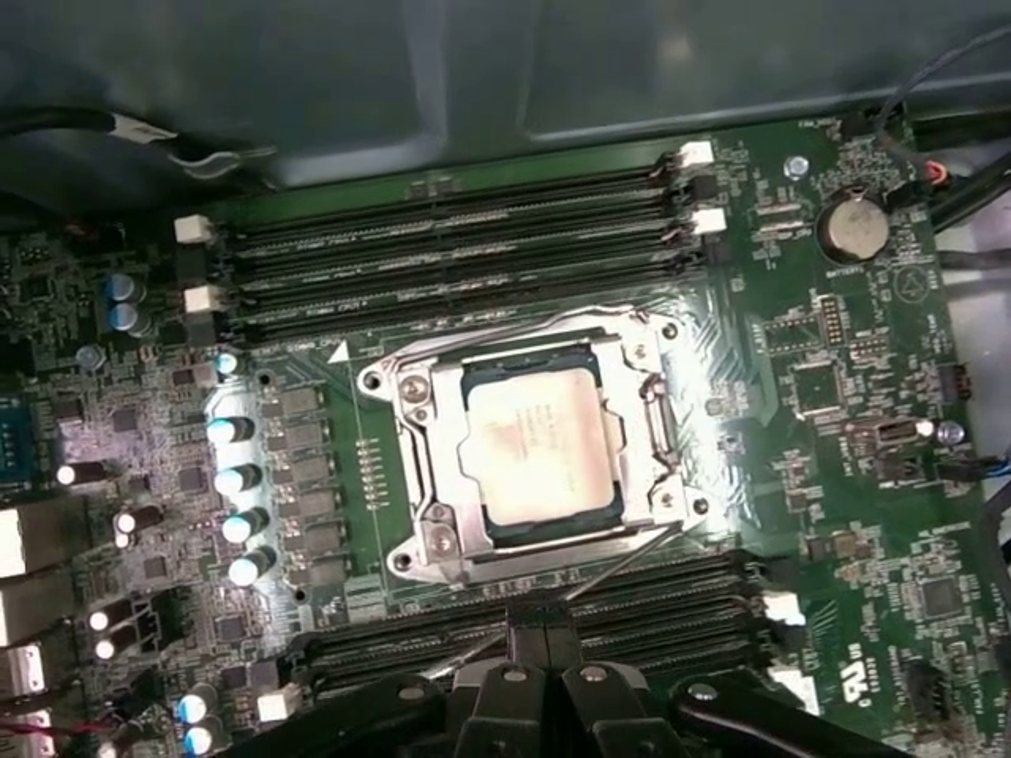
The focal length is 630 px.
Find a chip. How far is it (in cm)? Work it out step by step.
Pixel: (539, 430)
Edge pixels: (461, 460), (606, 435)
Size in pixels = sqrt((606 - 461)^2 + (460 - 435)^2) = 147 px
Real size: about 4.4 cm
Distance from the camera = focal length * real size / size in pixels = 630 * 4.4 / 147 = 18.9 cm
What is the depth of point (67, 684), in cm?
17.7
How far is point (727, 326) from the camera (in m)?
0.201
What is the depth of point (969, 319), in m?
0.222
